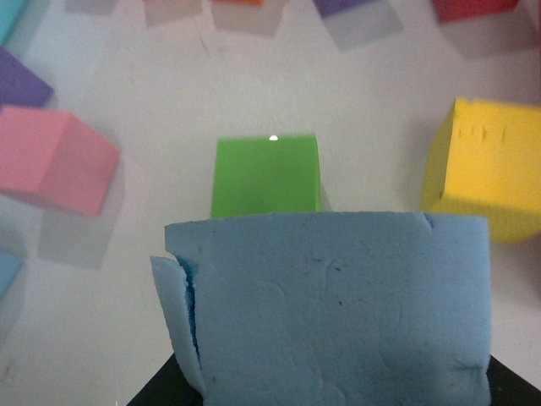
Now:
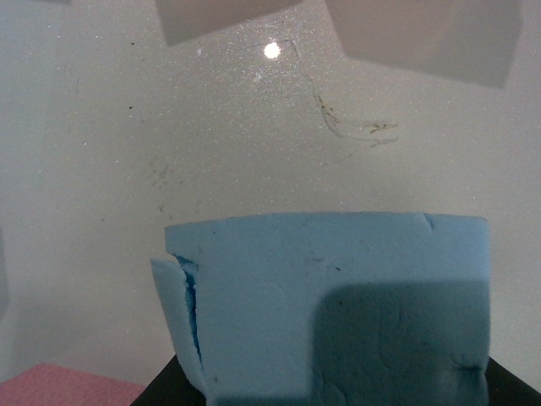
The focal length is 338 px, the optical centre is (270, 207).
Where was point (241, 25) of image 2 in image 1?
[177, 20]
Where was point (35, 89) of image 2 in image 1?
[85, 44]
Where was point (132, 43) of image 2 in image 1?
[131, 27]
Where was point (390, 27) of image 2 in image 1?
[235, 19]
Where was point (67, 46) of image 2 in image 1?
[103, 29]
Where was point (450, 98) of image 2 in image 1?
[255, 42]
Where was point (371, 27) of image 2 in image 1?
[227, 19]
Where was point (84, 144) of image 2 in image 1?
[102, 64]
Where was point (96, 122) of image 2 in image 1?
[109, 55]
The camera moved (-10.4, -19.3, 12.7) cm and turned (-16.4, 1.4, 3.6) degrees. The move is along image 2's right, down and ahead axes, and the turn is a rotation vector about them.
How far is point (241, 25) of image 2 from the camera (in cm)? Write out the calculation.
Same point in image 1: (177, 20)
Lens distortion: small
Corrected for the turn = (177, 20) rotated by (16.4, -1.4, -3.6) degrees = (126, -129)
Parallax in y = -129 - 25 = -154 px
Pixels from centre = -129 - 207 = -336 px
Depth = (focal length × move down - pixels from centre × move ahead) / parallax = (338 × (-19.3) - (-336) × 12.7) / (-154) = (-6523.4 - (-4267.2)) / (-154) = -2256.2 / (-154) = 14.7 cm
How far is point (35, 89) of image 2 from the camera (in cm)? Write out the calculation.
Same point in image 1: (85, 44)
Lens distortion: small
Corrected for the turn = (85, 44) rotated by (16.4, -1.4, -3.6) degrees = (18, -87)
Parallax in y = -87 - 89 = -176 px
Pixels from centre = -87 - 207 = -294 px
Depth = (focal length × move down - pixels from centre × move ahead) / parallax = (338 × (-19.3) - (-294) × 12.7) / (-176) = (-6523.4 - (-3733.8)) / (-176) = -2789.6 / (-176) = 15.8 cm
